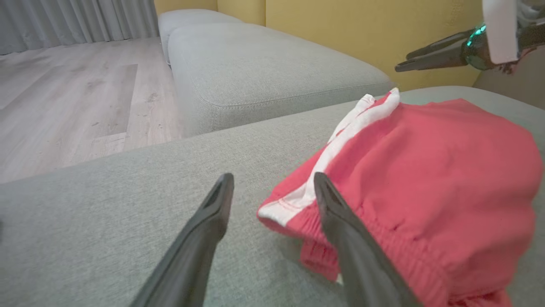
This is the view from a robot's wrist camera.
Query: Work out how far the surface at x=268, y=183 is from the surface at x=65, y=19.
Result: 354.4 cm
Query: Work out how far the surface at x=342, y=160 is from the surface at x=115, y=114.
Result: 125.3 cm
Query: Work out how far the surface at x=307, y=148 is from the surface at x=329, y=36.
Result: 80.0 cm
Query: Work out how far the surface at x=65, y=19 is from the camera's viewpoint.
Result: 221.8 cm
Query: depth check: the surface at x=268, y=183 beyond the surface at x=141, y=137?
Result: No
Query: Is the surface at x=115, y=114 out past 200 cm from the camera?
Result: No
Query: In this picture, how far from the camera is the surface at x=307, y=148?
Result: 22.0 cm
